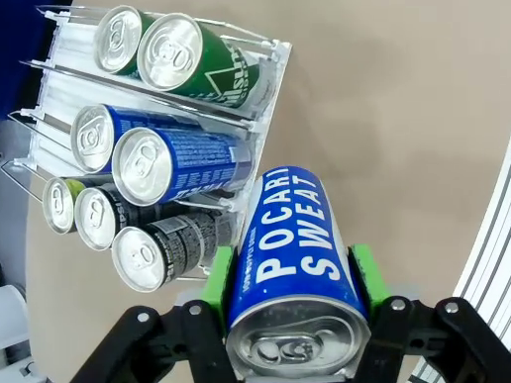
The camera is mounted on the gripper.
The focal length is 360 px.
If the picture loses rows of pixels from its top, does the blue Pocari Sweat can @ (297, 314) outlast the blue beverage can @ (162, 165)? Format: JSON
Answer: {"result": "yes"}
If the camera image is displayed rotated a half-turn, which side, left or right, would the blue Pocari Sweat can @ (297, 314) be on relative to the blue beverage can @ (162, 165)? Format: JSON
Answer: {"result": "left"}
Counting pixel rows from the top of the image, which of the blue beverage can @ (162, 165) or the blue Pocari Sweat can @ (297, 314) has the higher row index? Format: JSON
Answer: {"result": "the blue Pocari Sweat can"}
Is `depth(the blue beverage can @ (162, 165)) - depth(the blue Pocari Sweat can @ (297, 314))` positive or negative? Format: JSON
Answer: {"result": "positive"}
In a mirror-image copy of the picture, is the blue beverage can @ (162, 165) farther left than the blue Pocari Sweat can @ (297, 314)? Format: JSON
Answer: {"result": "no"}
